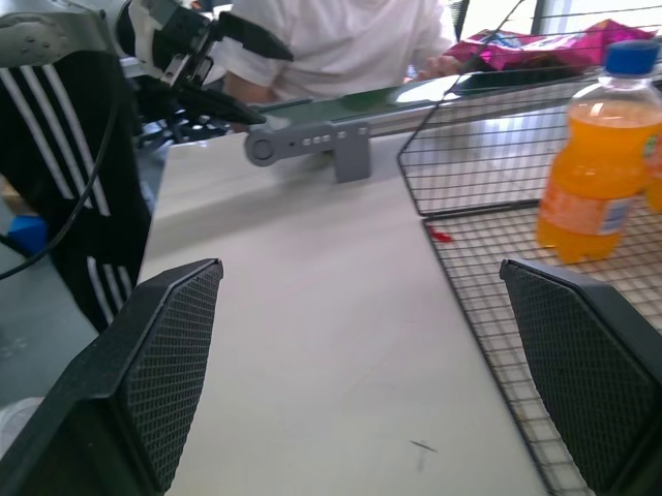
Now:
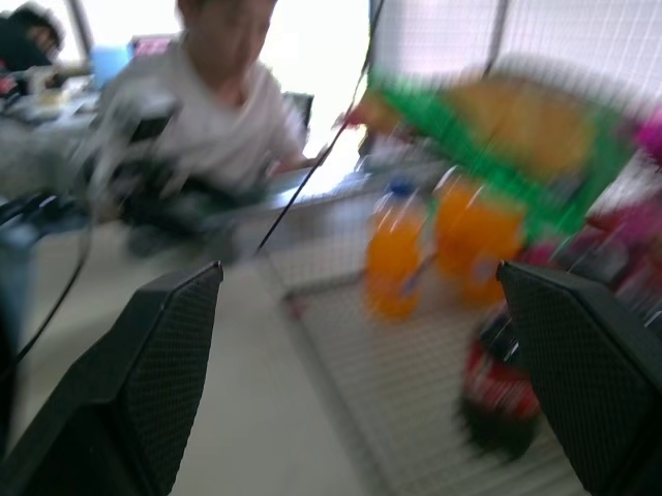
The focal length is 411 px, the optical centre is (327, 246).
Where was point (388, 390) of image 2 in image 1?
hidden
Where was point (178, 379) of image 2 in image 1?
on the gripper
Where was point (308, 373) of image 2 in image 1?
[448, 322]
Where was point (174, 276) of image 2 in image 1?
on the gripper
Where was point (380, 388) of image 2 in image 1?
hidden
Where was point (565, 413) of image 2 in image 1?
on the gripper
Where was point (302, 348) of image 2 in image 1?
[442, 288]
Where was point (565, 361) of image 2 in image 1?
on the gripper
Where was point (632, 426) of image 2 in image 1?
on the gripper
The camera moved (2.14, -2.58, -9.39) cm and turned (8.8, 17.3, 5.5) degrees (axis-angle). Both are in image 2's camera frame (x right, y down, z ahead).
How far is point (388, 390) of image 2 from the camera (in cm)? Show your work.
In image 1: hidden, so can't triangulate
Depth by eye ≈ 36.0 cm
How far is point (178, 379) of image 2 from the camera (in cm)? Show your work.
In image 1: it moves with the camera, so can't triangulate
Depth by eye ≈ 7.2 cm
